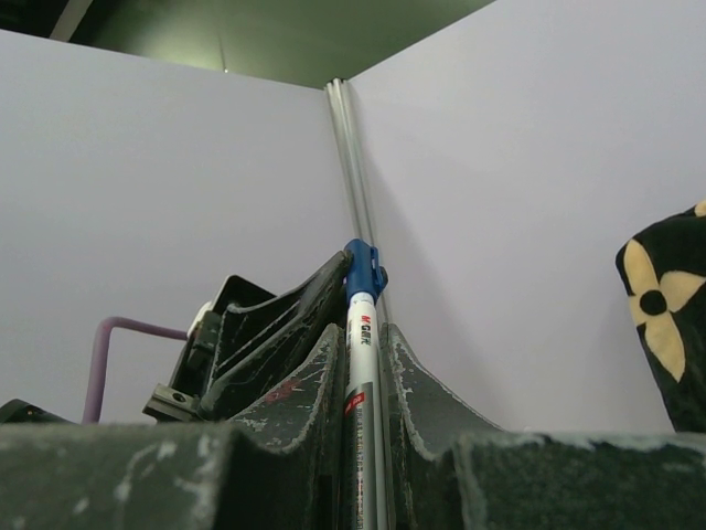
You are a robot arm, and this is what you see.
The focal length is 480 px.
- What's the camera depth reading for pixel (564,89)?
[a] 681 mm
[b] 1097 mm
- a
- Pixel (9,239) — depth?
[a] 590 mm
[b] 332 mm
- a
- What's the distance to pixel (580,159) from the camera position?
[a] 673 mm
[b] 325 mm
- a
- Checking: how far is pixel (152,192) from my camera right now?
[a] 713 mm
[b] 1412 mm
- a
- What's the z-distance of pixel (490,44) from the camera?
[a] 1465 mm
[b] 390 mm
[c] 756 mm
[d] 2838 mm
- c
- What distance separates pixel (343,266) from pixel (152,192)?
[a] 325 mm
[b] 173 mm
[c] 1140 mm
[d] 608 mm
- d
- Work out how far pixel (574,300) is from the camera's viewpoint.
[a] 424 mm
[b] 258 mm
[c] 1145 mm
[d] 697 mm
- d
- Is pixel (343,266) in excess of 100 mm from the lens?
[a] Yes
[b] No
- a
